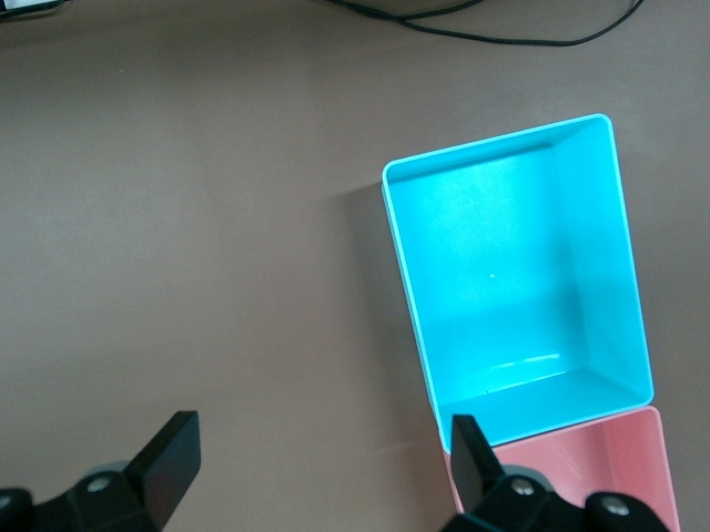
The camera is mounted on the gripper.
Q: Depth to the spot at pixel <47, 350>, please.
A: 523mm
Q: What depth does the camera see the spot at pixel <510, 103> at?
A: 526mm
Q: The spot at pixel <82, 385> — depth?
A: 530mm
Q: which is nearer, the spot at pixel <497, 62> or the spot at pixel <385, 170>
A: the spot at pixel <385, 170>
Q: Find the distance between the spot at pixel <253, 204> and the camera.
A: 520mm
